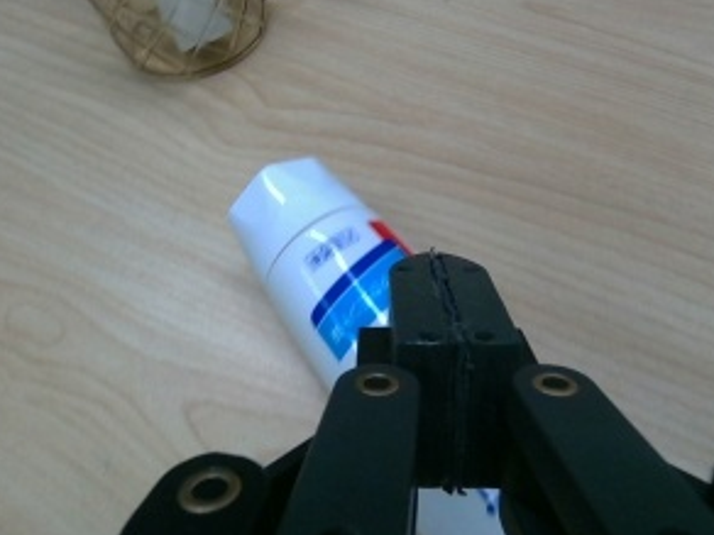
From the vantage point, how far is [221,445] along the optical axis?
154mm

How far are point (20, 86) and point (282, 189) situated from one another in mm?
169

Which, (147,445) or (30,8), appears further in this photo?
(30,8)

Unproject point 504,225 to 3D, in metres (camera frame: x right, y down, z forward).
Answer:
(0.051, -0.014, 0.180)

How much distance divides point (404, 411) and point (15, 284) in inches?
7.07

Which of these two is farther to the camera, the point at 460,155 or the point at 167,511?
the point at 460,155

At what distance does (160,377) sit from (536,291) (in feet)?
0.394

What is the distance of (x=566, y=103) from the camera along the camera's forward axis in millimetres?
205

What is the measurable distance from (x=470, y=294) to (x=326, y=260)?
0.063 m

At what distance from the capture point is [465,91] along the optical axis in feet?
0.706

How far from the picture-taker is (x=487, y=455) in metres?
0.077

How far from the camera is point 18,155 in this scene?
0.746 feet

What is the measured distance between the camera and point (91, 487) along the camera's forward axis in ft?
0.501

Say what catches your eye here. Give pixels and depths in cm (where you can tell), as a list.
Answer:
- white tube (316, 269): 14.7 cm
- amber glass cup (174, 20)

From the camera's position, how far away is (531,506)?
66 millimetres

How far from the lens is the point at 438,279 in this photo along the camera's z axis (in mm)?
98

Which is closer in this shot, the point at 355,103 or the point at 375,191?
the point at 375,191

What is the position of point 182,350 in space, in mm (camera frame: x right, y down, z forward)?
(-55, 26, 171)
